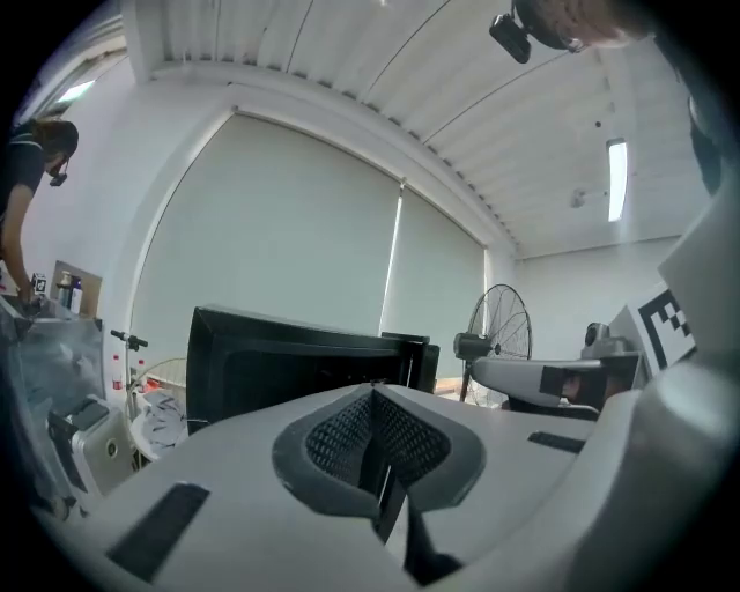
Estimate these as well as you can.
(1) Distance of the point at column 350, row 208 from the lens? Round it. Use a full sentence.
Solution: The distance from the camera to the point at column 350, row 208 comes out to 53 in.
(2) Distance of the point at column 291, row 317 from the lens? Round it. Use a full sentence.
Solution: The distance from the camera to the point at column 291, row 317 comes out to 43 in.
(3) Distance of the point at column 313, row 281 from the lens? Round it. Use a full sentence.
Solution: The distance from the camera to the point at column 313, row 281 comes out to 46 in.
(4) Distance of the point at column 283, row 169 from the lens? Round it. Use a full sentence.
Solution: The distance from the camera to the point at column 283, row 169 comes out to 42 in.
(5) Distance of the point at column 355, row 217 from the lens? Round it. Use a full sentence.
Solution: The distance from the camera to the point at column 355, row 217 comes out to 53 in.
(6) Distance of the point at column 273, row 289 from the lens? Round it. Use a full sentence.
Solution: The distance from the camera to the point at column 273, row 289 comes out to 41 in.
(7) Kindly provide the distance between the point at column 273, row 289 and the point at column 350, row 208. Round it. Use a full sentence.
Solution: The actual distance between the point at column 273, row 289 and the point at column 350, row 208 is close to 34 in.
